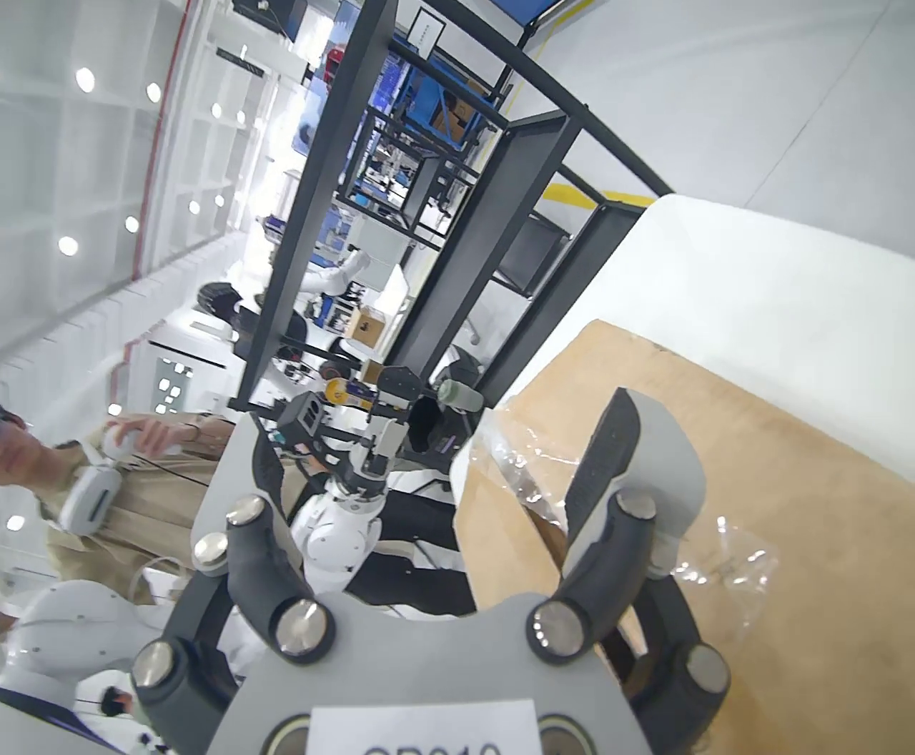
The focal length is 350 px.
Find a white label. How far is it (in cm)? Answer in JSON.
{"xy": [475, 727], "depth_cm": 5.7}
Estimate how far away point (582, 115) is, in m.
0.528
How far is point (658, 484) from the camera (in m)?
0.078
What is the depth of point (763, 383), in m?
0.286
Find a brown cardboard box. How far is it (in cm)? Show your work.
Location: (367, 323)
Edges: (359, 342), (372, 309)
Span in pixels = sqrt((372 - 359)^2 + (342 - 309)^2) = 35 px
Real span: about 16.7 cm
Distance = focal length * real span / span in pixels = 350 * 16.7 / 35 = 167.0 cm
